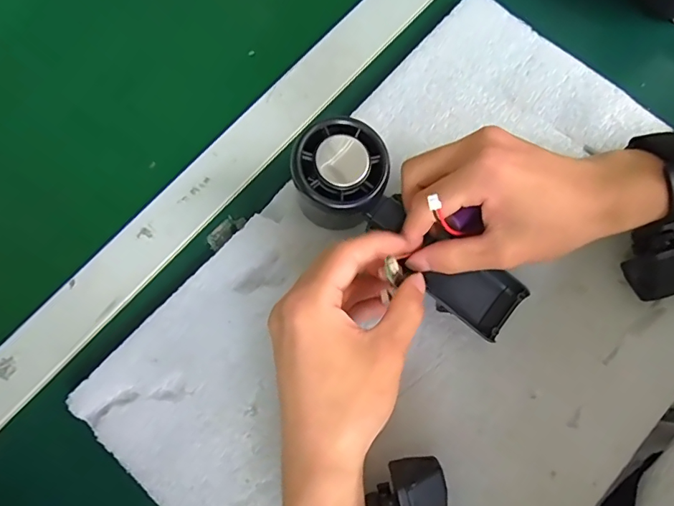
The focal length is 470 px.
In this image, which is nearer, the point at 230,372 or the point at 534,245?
the point at 534,245

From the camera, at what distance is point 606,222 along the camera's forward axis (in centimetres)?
24.5

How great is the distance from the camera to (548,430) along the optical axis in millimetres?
270

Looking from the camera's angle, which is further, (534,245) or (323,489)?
(534,245)

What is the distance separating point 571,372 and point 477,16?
0.856 feet

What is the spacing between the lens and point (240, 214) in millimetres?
339

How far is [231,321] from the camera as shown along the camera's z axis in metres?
0.31

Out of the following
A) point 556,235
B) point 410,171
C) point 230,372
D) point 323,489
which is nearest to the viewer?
point 323,489

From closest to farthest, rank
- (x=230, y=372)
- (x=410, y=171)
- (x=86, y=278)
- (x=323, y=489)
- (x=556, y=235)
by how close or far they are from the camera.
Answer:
1. (x=323, y=489)
2. (x=556, y=235)
3. (x=410, y=171)
4. (x=230, y=372)
5. (x=86, y=278)

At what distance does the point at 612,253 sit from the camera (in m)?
0.29

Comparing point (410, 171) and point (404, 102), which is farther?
point (404, 102)

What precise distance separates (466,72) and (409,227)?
0.466 feet

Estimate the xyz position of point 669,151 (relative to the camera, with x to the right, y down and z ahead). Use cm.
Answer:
(18.8, -5.7, 25.4)

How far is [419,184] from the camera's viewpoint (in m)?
0.27

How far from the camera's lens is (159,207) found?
0.35m

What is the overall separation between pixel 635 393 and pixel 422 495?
14.9 cm

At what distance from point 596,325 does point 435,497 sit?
149 millimetres

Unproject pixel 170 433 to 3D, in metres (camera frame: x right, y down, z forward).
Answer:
(-0.101, 0.111, 0.293)

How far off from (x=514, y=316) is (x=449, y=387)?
0.203 ft

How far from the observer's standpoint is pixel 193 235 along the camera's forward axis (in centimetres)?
34.1

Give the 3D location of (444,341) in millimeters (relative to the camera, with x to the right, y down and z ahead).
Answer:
(69, 57, 292)

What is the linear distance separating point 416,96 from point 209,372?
0.23 metres

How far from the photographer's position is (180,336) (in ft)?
1.01
